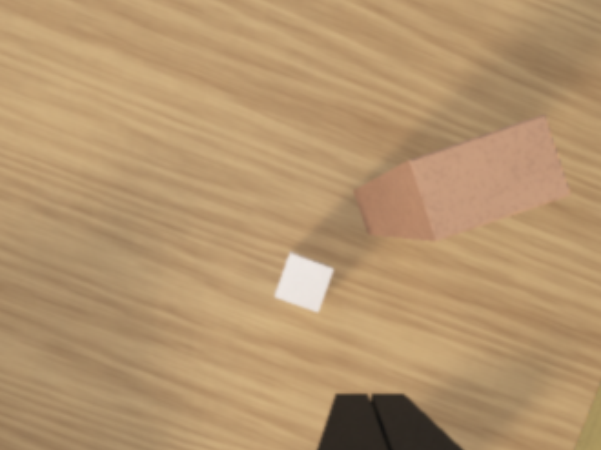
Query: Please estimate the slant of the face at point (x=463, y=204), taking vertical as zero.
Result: Approximately 90°.
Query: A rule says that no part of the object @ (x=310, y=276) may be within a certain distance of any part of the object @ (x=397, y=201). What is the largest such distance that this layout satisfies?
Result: Approximately 30 millimetres.
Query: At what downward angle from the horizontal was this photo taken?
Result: Approximately 89°.
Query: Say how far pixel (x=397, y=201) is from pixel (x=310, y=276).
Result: Approximately 102 millimetres.
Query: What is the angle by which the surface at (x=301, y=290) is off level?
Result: Approximately 0°.
